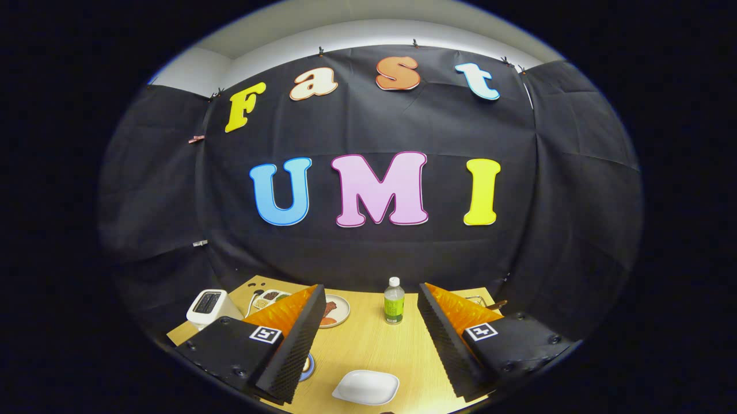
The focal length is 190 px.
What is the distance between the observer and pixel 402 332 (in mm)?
487

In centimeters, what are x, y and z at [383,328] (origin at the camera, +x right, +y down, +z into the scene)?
(3.1, 42.8, 51.6)

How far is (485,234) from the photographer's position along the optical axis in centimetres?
71.5

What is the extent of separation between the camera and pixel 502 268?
744mm

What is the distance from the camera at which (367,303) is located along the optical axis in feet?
2.185

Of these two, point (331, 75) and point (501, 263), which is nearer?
point (331, 75)

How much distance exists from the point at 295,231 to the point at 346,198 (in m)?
0.290

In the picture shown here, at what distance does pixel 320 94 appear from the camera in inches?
25.84

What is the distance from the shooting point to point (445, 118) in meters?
0.639

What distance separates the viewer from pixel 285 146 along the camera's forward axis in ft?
2.341

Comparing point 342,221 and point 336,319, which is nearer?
point 336,319

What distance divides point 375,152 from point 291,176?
365 millimetres

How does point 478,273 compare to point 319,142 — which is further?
point 478,273

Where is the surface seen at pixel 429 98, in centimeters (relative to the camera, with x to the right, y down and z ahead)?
(23.7, -56.4, 62.8)

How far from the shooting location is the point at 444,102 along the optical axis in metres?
0.625

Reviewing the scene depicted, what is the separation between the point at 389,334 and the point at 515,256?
72.7cm

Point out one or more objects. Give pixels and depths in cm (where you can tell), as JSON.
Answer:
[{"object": "wooden table", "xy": [368, 345], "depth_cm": 43.3}, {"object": "round plate", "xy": [338, 310], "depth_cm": 61.2}, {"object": "white toaster", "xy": [207, 309]}, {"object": "white cap", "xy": [395, 282], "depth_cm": 49.1}, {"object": "white shallow dish", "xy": [367, 386]}, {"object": "tray", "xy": [482, 299], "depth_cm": 57.5}]

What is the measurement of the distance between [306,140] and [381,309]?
0.831 m
